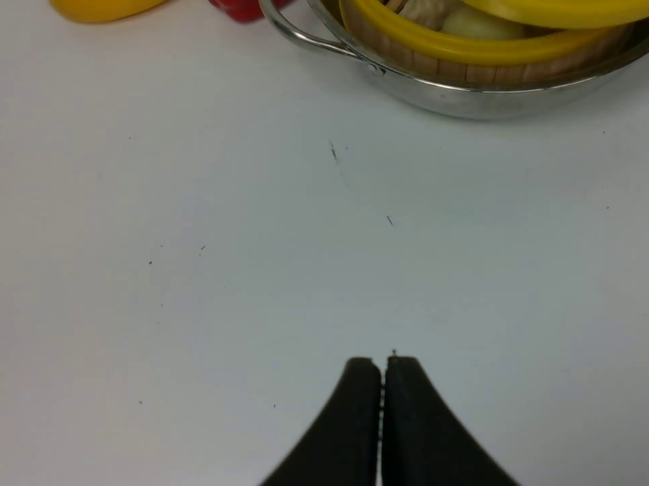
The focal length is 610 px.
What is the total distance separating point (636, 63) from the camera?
0.435m

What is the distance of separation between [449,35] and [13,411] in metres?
0.337

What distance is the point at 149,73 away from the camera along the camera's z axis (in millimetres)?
474

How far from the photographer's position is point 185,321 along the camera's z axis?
0.380 m

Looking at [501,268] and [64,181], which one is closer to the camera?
[501,268]

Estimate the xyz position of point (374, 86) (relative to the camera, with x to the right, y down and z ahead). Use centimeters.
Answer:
(3.7, -11.5, 44.8)

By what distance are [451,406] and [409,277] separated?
3.26 inches

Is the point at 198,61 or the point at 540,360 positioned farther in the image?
the point at 198,61

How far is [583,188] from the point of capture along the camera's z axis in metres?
0.394

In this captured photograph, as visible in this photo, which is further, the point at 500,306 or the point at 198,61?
the point at 198,61

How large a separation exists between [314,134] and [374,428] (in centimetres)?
35.9

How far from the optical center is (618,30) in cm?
37.1

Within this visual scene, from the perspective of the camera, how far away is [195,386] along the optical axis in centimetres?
36.2

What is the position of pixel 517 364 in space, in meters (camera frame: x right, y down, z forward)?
(0.112, 0.071, 0.347)

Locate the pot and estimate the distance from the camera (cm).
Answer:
(473, 102), 37.3 cm

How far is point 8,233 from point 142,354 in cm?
13.4

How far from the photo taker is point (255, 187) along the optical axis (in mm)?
419

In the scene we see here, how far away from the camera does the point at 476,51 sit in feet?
1.177
